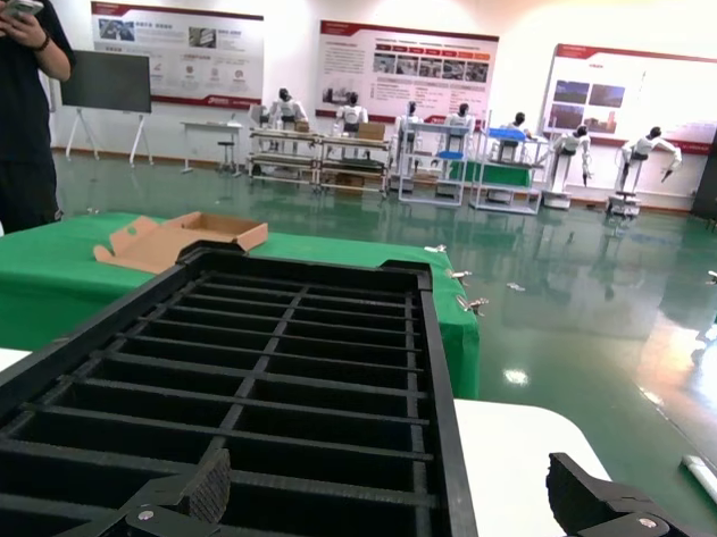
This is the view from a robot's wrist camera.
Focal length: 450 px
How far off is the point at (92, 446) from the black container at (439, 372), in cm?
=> ~27.2 cm
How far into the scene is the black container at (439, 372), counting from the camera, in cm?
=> ~38.0 cm
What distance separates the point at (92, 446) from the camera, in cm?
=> ~32.0 cm
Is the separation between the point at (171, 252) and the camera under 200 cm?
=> yes
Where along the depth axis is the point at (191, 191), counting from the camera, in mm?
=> ~5896 mm
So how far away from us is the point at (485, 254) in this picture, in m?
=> ~4.424 m
